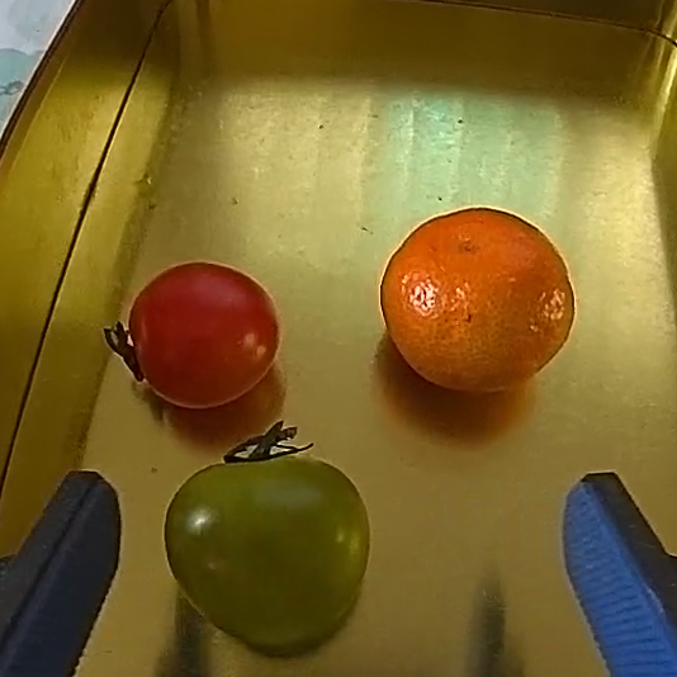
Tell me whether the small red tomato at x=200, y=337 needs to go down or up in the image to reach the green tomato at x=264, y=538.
down
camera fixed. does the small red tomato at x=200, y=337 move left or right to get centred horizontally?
right
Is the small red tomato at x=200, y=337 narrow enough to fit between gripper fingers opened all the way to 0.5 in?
nope
